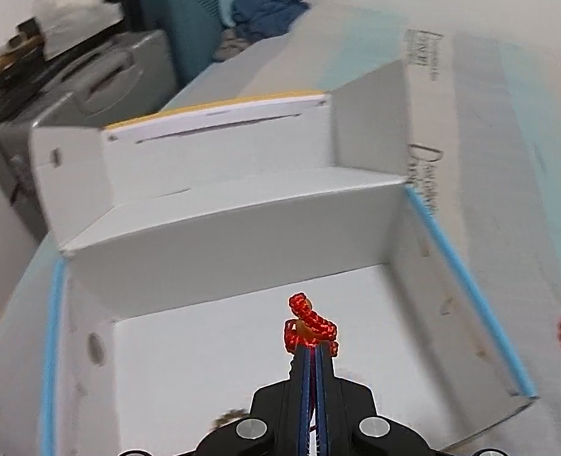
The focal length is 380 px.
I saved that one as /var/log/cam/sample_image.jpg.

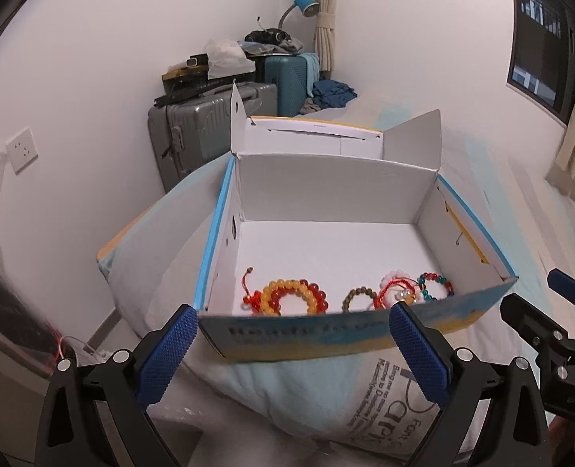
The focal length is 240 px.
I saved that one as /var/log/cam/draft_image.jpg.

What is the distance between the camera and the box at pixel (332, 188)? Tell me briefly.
Depth: 35.9 centimeters.
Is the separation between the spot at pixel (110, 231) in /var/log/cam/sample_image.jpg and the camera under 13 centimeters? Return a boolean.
false
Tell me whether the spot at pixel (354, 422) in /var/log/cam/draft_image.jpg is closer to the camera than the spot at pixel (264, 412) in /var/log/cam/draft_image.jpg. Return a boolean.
true
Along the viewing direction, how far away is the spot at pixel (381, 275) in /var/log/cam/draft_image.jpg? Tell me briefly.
32.2 centimeters or so.
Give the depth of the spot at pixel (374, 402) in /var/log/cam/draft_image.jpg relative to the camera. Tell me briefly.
20.5 centimeters, roughly.
